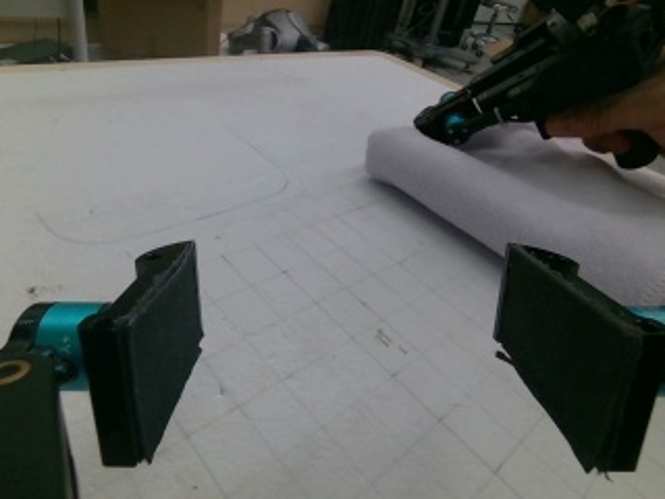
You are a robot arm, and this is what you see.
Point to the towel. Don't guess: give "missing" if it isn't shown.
(570,196)
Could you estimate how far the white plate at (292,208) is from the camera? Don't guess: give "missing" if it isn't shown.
missing
